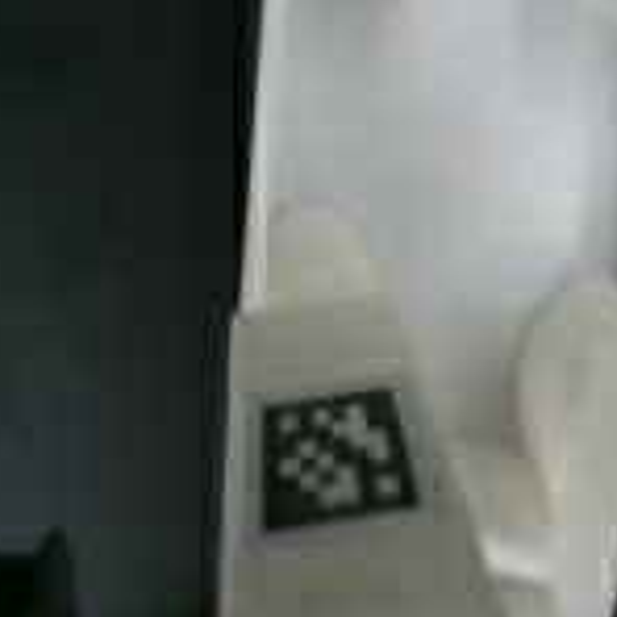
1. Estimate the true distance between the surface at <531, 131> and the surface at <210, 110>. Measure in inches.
2.9 in
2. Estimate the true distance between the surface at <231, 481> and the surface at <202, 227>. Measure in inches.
2.7 in
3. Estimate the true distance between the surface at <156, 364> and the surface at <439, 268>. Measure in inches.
2.7 in
